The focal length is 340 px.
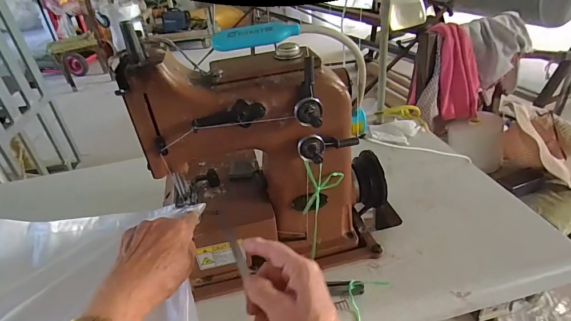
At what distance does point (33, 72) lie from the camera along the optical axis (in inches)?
74.95

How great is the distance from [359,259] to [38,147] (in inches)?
78.63

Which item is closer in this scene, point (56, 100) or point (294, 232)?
point (294, 232)

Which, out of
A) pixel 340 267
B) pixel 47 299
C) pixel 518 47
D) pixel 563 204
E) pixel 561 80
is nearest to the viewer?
pixel 47 299

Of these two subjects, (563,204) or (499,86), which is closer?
(563,204)

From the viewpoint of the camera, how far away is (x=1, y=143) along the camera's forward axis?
156.6cm

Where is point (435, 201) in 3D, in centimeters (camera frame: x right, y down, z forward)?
(24.5, 6.8, 56.2)

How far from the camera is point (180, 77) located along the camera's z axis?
368 millimetres

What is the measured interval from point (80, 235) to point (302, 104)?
34.3cm

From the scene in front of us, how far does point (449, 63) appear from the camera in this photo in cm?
105.7

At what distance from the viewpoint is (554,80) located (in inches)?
76.55

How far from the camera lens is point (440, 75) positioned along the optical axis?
107.1 centimetres

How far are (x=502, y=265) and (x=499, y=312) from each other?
7.37 inches

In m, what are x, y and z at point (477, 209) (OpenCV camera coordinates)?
(0.293, 0.075, 0.524)

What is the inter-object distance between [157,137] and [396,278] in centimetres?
35.2

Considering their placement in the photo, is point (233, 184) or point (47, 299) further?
point (233, 184)

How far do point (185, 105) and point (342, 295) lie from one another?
303 millimetres

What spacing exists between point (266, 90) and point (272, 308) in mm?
224

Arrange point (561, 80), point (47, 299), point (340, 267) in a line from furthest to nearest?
point (561, 80) > point (340, 267) > point (47, 299)

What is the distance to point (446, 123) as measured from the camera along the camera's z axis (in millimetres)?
1111

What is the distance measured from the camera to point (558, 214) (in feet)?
3.048

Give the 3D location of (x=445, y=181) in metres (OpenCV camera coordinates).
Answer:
(0.280, 0.037, 0.600)

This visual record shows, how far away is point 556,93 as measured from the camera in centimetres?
195.4
